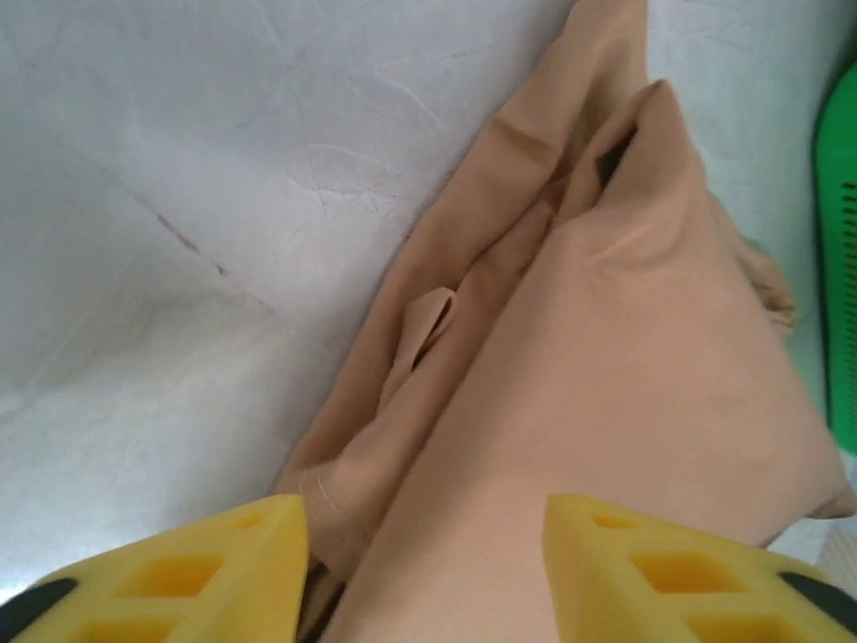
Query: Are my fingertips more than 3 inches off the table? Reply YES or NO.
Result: NO
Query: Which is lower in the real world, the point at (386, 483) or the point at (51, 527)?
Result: the point at (51, 527)
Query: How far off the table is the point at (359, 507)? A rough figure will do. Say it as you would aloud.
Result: one inch
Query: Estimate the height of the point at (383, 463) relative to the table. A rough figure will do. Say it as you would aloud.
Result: one inch
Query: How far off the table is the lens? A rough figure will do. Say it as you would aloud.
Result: four inches
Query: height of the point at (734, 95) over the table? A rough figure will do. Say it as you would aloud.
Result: zero inches
